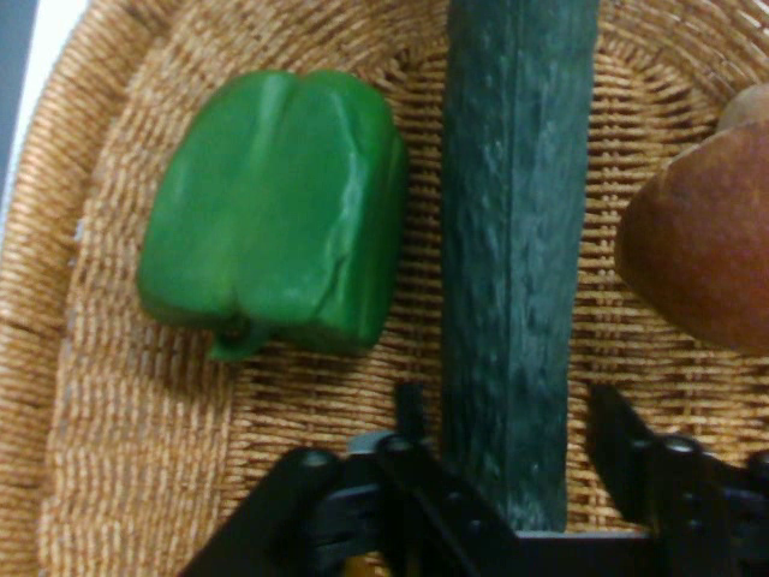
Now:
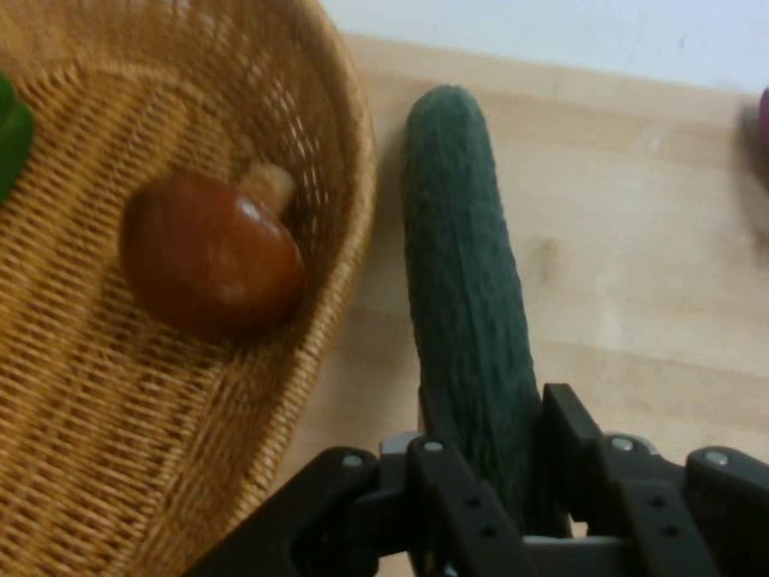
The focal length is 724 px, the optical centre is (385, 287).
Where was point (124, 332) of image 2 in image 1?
[634, 377]
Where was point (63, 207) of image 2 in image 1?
hidden
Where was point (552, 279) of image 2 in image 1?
out of view
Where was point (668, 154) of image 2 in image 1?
out of view
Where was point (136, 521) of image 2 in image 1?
out of view
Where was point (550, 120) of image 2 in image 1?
out of view
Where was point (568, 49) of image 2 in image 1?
out of view
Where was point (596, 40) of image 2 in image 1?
out of view
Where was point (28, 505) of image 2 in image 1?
out of view
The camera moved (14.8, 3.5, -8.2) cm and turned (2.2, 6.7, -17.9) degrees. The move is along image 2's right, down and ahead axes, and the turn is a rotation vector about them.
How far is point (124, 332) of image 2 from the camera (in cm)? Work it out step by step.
Same point in image 1: (634, 377)
Lens distortion: small
Without the rotation = (634, 377) rotated by (-2.2, -6.7, 17.9) degrees = (503, 460)
Shift in x = 503 - 124 = 379 px
Pixels from centre = 503 - 385 = 118 px
Depth = (focal length * move right - pixels from centre * move ahead) / shift = (724 * 14.8 - 118 * (-8.2)) / 379 = (10715.2 - (-967.6)) / 379 = 11682.8 / 379 = 30.8 cm
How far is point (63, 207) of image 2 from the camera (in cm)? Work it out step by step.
Same point in image 1: hidden, so can't triangulate
Depth ≈ 32.8 cm
